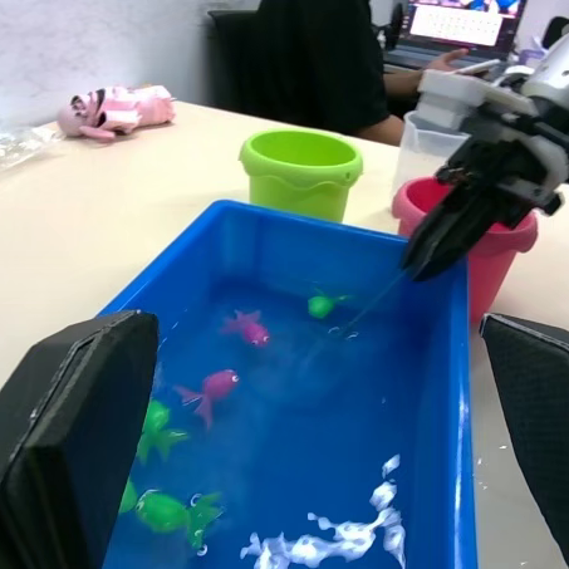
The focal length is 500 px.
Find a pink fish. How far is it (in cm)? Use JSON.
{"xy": [248, 325], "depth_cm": 35.7}
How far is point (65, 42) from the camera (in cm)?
73.2
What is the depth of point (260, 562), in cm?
21.9
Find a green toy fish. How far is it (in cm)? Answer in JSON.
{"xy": [161, 438], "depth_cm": 26.3}
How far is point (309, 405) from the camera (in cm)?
30.0
